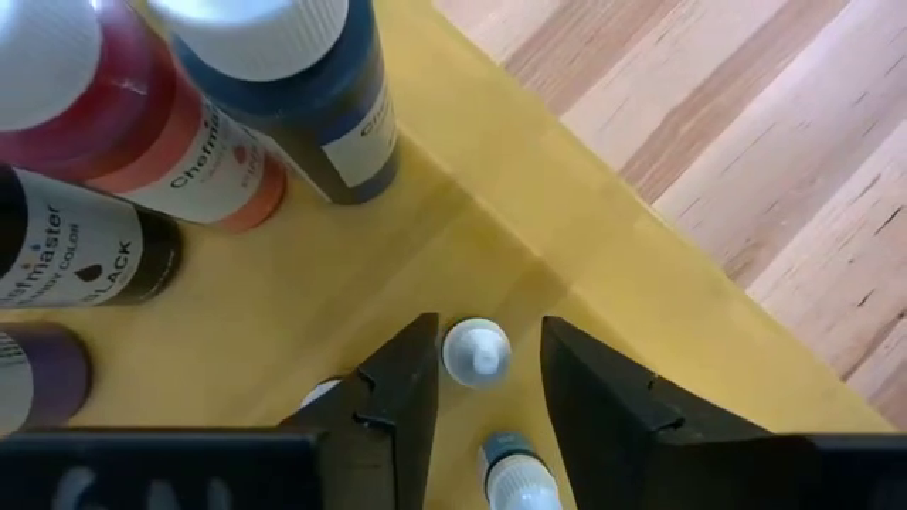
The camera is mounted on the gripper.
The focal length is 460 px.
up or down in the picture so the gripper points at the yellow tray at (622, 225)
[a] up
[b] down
a

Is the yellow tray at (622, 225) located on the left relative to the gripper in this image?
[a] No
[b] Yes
a

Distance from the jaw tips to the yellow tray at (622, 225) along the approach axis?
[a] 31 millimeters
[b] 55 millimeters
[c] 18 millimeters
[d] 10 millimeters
b

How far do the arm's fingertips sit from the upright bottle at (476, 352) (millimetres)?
10 millimeters

